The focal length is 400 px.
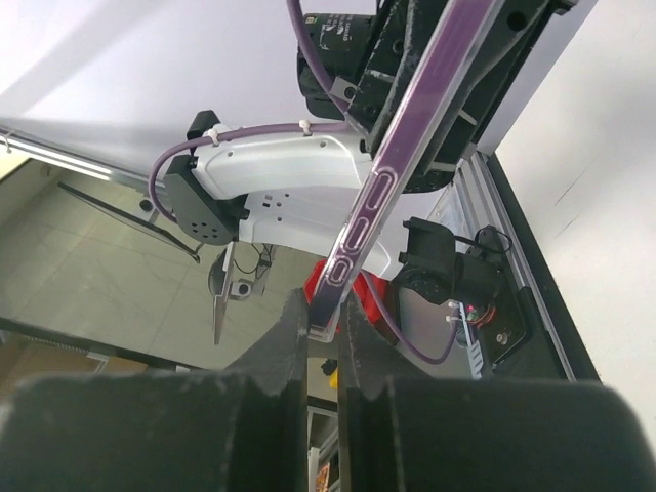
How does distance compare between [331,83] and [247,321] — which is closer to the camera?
[331,83]

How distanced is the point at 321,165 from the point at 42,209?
3.469 metres

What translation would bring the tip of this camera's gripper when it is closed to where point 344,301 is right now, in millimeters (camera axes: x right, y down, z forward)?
(6, -2, -24)

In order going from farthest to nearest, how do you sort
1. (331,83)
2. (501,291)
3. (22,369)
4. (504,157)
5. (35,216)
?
(35,216), (22,369), (504,157), (501,291), (331,83)

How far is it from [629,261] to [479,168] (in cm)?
36.9

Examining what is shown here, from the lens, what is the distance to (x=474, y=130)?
189 mm

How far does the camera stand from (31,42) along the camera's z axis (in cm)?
67.5

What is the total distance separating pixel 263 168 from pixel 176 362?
8.223 ft

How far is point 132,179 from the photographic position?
2.712ft

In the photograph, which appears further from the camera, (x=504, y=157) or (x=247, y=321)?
(x=247, y=321)

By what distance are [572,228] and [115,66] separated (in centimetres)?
74.7

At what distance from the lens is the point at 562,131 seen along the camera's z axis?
49.4 cm

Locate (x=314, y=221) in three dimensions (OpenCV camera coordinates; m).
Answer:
(-0.017, -0.033, 0.461)

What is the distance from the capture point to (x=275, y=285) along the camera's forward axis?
3147mm

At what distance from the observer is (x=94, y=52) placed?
677 mm

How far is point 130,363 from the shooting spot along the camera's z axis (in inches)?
97.76

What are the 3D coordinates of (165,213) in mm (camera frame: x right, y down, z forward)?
(-176, -40, 430)

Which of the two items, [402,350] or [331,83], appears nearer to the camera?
[331,83]

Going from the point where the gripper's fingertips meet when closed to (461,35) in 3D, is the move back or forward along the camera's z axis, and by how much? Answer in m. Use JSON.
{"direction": "back", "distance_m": 0.062}

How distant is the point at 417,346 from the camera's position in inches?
27.54

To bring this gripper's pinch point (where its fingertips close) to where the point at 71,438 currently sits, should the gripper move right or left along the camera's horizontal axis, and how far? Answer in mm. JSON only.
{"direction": "left", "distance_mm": 19}

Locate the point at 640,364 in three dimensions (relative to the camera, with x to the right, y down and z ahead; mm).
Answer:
(243, 89, 310)

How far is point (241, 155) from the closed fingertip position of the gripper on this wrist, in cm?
24.2

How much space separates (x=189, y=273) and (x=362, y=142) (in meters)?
2.888

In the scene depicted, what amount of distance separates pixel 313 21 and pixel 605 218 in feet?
1.083

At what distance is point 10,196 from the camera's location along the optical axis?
2.706m

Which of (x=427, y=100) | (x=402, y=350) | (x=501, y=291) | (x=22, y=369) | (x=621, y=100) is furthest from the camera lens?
(x=22, y=369)
